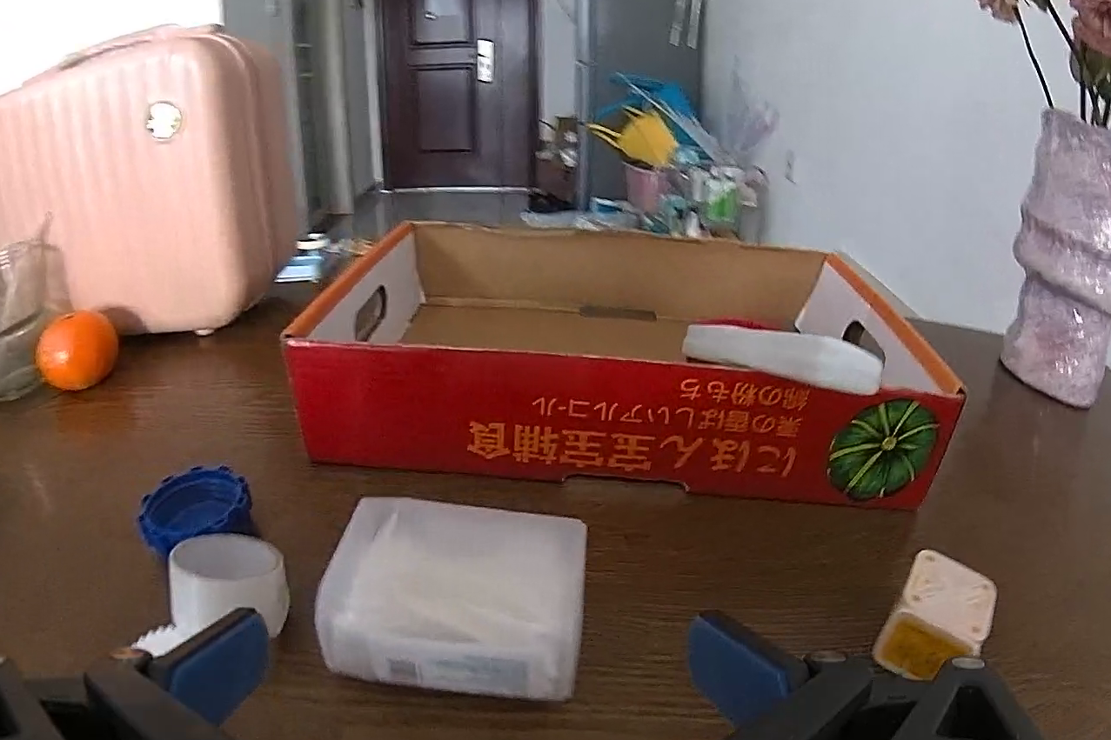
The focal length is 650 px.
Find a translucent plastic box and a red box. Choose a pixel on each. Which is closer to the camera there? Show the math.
Translucent plastic box: pixel (432, 594), depth: about 19.7 cm
Red box: pixel (606, 394), depth: about 26.7 cm
Comparison: 19.7 < 26.7
Closer: translucent plastic box
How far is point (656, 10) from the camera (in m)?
2.204
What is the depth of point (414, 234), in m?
0.460
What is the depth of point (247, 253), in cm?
43.0
